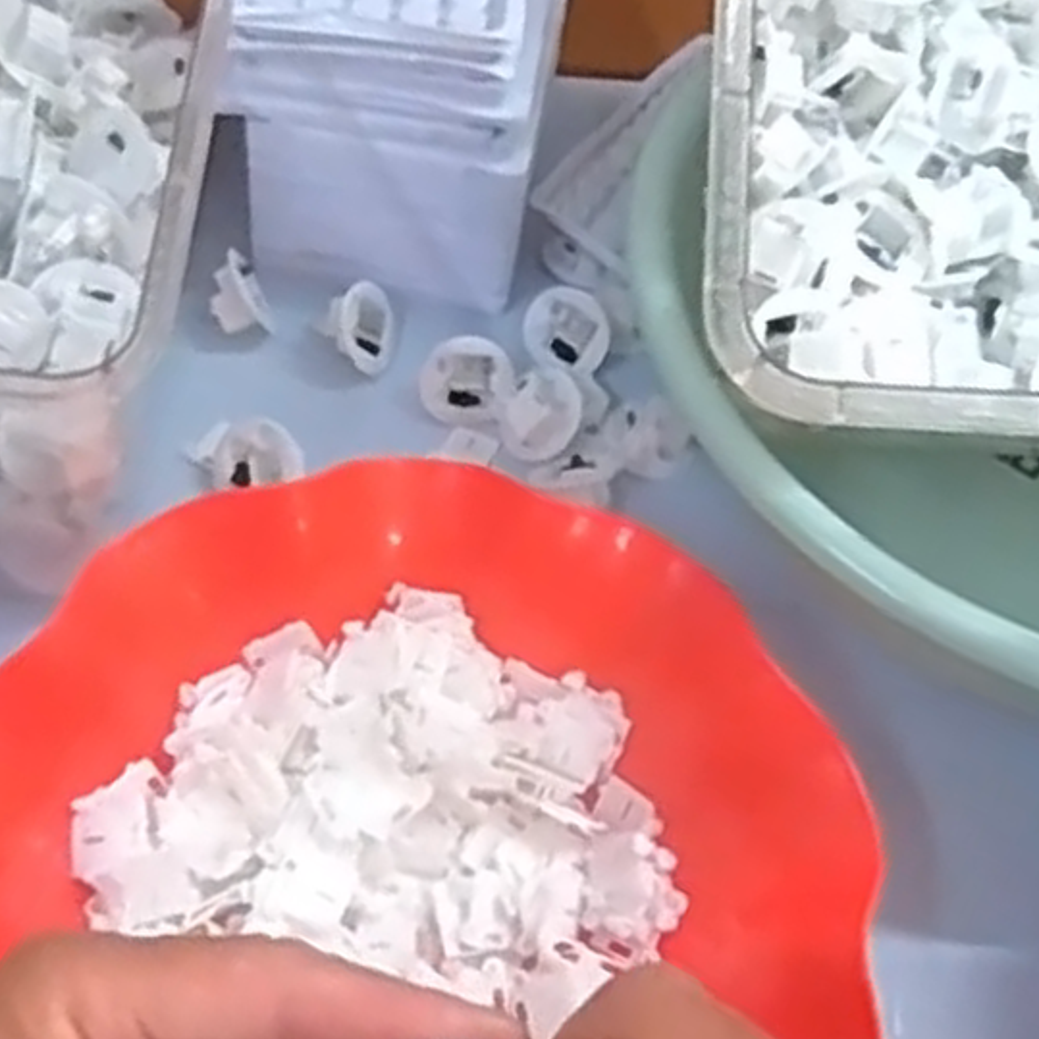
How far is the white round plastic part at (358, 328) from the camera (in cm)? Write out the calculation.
Edge pixels: (362, 280), (363, 374)
Real span ≈ 3.4 cm
Span in pixels = sqrt((363 - 362)^2 + (374 - 280)^2) = 94 px
Focal length ≈ 1410 px
Depth = focal length * real span / span in pixels = 1410 * 3.4 / 94 = 51.0 cm
